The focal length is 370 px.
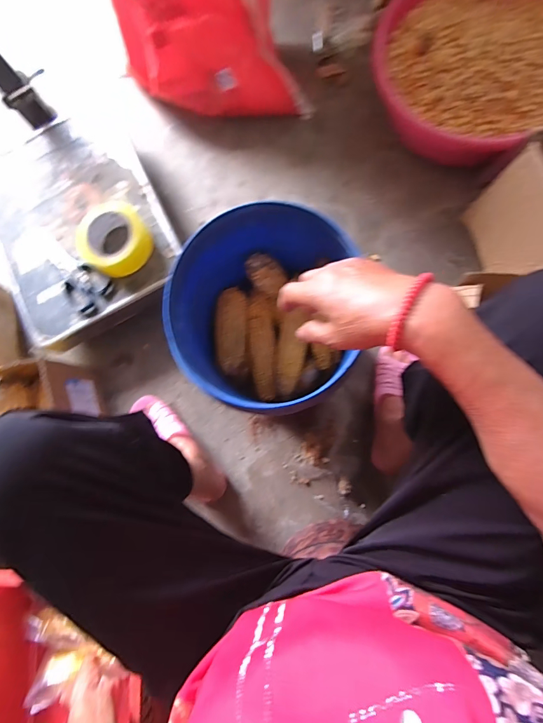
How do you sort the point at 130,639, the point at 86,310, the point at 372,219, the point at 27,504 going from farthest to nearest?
the point at 372,219
the point at 86,310
the point at 130,639
the point at 27,504

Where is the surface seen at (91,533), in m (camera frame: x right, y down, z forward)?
(-0.164, 0.157, 0.329)

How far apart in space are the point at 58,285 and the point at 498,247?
74.5 centimetres

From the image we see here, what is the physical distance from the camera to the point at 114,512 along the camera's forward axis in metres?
0.346

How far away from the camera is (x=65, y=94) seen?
0.766 metres

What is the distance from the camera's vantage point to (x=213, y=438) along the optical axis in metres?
0.709

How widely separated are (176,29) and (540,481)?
0.823 metres

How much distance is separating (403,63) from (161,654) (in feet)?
3.001

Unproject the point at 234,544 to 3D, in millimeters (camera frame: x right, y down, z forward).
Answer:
(-42, 208, 413)

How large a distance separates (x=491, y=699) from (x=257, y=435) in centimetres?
53.2

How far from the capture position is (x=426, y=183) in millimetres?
706

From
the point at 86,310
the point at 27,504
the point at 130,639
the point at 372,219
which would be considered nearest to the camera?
the point at 27,504

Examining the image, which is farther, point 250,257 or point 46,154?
point 46,154

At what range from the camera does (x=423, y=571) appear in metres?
0.341

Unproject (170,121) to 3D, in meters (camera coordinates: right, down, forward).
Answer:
(-0.218, -0.510, 0.804)

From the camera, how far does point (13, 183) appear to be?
703 millimetres

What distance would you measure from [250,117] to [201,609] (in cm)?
86.6

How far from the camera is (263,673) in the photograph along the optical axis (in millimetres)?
214

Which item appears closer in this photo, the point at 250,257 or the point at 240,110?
the point at 250,257

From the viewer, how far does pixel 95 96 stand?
78.7 centimetres

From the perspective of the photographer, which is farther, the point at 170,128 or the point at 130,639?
the point at 170,128

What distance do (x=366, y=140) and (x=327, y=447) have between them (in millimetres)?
608

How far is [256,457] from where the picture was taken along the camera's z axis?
68.8cm
